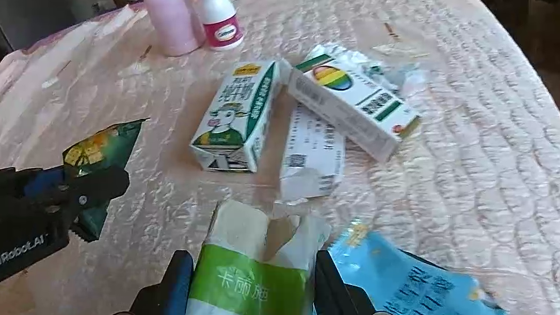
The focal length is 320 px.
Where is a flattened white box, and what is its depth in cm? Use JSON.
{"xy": [313, 154], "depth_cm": 23.0}
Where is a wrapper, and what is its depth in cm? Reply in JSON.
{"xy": [98, 148], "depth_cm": 18.1}
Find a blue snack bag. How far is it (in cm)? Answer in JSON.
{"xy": [418, 288], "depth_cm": 14.9}
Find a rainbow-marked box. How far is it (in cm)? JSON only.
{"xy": [351, 99], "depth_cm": 22.2}
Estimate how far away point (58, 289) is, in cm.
22.9
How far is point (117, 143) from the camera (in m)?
0.189
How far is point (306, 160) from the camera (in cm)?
22.8
